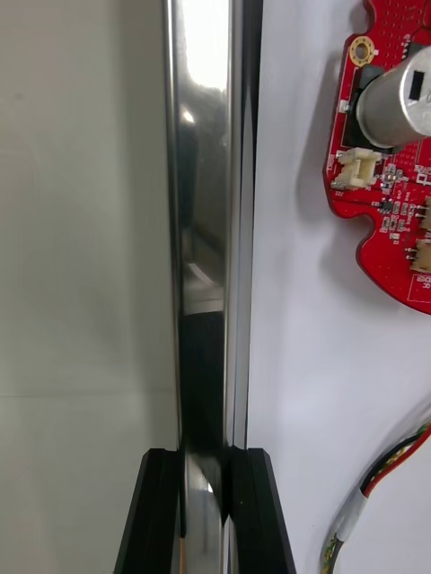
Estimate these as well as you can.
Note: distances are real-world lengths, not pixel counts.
The spot at pixel (328, 506) and the spot at pixel (351, 464) are 3.1 cm apart.
The spot at pixel (321, 508) and the spot at pixel (364, 463) sit about 3.7 cm from each other.
Measured from the camera, the spot at pixel (351, 464) is 19.0 cm away.
